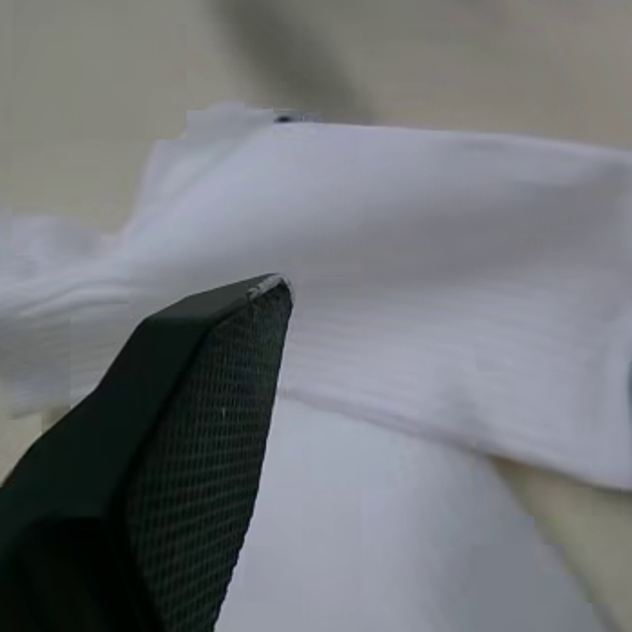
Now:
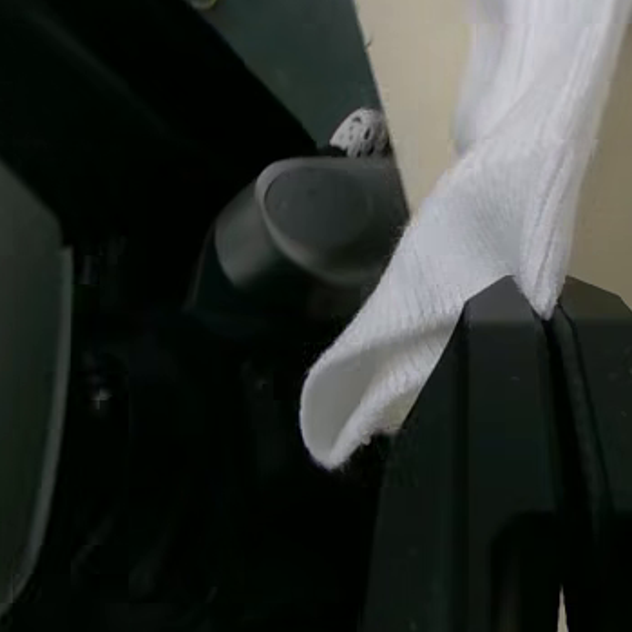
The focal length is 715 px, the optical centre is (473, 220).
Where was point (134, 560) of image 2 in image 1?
out of view
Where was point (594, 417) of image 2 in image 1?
on the gripper
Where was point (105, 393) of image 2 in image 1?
out of view
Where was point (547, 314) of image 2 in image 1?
on the gripper
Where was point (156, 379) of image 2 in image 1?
out of view
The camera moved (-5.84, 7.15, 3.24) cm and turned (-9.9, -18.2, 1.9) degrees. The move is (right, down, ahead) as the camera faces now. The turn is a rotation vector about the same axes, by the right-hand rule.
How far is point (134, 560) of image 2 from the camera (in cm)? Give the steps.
Match in image 1: out of view, so can't triangulate
Depth ~ 22.7 cm
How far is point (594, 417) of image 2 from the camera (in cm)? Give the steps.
Match in image 1: it moves with the camera, so can't triangulate
Depth ~ 6.4 cm
